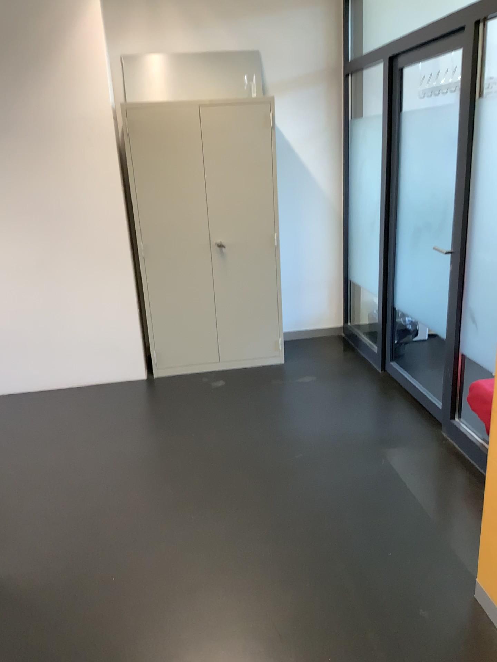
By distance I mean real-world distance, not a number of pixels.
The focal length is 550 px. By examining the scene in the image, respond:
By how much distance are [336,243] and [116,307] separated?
73.6 inches

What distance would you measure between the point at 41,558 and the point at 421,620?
1.50 m

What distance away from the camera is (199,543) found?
7.60ft

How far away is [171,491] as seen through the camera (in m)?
2.69

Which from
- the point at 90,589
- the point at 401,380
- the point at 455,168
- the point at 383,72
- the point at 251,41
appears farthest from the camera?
the point at 251,41

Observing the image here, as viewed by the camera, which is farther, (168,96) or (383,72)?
(168,96)

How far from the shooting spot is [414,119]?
4.09 m

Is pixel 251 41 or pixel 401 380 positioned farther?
pixel 251 41

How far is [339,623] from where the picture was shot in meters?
1.90

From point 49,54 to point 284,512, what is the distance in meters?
3.01

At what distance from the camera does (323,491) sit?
262 centimetres

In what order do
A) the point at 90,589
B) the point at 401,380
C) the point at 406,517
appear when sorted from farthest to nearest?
the point at 401,380 > the point at 406,517 > the point at 90,589

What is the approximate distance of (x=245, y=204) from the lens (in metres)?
3.84

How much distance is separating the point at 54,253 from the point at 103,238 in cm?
35

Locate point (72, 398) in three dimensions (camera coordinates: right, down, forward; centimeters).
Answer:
(-121, 52, 382)

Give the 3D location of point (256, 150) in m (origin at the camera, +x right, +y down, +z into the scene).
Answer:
(0.06, -1.18, 3.74)

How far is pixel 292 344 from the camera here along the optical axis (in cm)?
469

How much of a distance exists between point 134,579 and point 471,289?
6.73ft

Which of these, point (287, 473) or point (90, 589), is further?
point (287, 473)

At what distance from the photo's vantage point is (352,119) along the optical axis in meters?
4.27

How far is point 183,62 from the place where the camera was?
4047 mm

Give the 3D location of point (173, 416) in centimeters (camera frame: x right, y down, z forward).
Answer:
(-47, 58, 347)

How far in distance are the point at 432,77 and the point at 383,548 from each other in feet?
8.82
